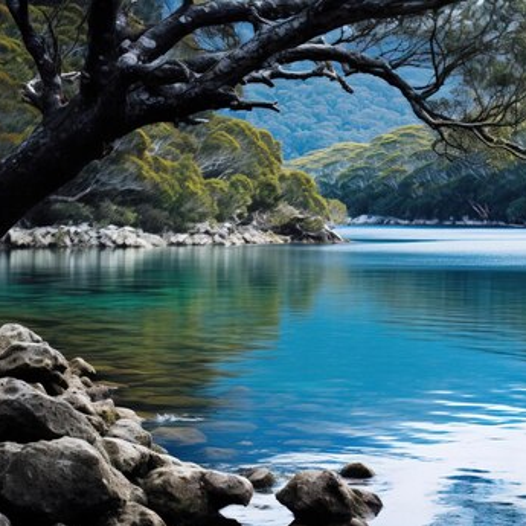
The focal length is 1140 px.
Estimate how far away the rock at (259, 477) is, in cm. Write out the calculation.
Opposite edges: (240, 475), (276, 475)
Real size ≈ 33.8 cm
Size in the image = 276 - 240 = 36 px
Depth = focal length × real size / size in the image = 1140 × 33.8 / 36 = 1070.3 cm
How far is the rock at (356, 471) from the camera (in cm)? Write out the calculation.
Opposite edges: (339, 472), (374, 473)
Real size ≈ 35.5 cm
Size in the image = √((374 - 339)² + (473 - 472)²) = 35 px
Depth = focal length × real size / size in the image = 1140 × 35.5 / 35 = 1156.3 cm
